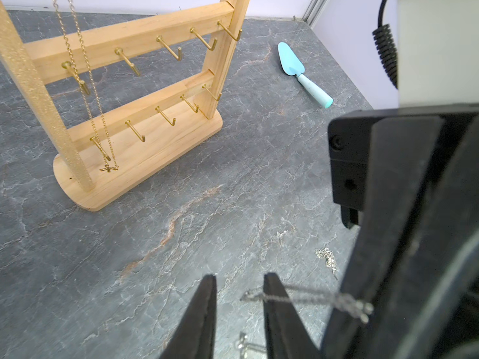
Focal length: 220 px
How far does the TCP still need to travel forward to reach the level of the jewelry display stand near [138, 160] in mm?
Answer: Approximately 219 millimeters
Lateral offset direction of the jewelry display stand relative to the TCP: left or right?
Answer: Left
